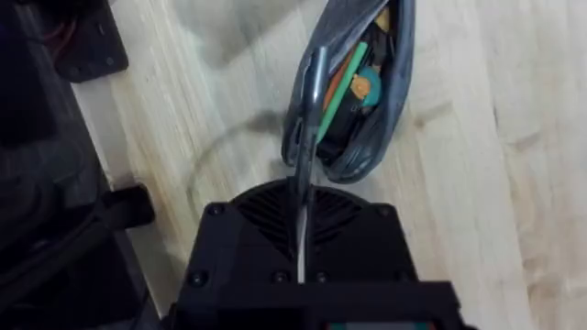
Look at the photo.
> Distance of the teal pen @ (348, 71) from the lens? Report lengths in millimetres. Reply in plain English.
The depth of the teal pen @ (348, 71) is 336 mm.
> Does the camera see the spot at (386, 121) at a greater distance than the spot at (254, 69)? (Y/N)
N.
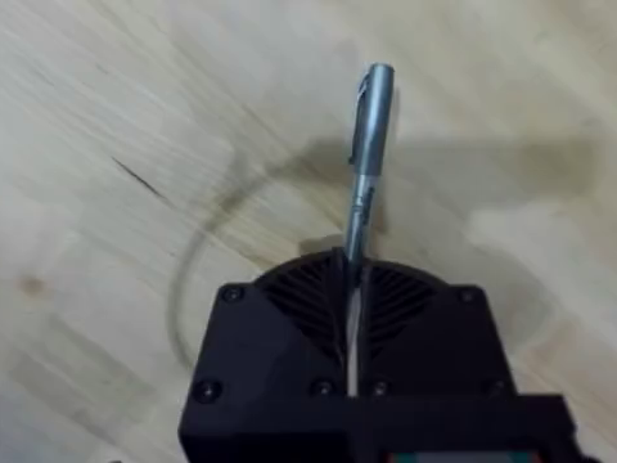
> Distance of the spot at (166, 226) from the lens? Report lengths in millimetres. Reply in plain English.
The depth of the spot at (166, 226) is 266 mm.
